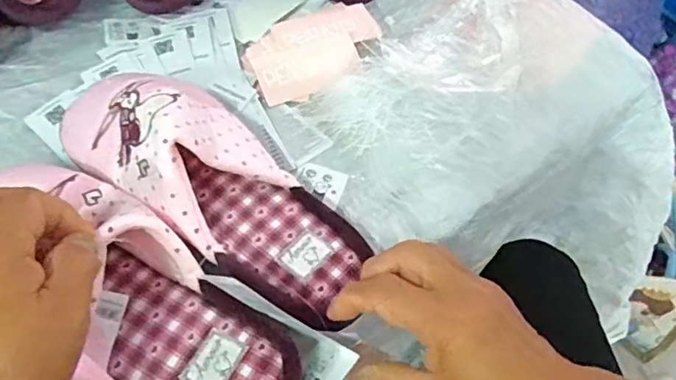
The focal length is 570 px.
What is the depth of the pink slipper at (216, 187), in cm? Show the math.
Opposite edges: (87, 89), (344, 327)
True size across the view ≈ 23.7 cm
Apparent size = √((344 - 87)² + (327 - 89)²) = 350 px
Depth = focal length × true size / apparent size = 570 × 23.7 / 350 = 38.6 cm
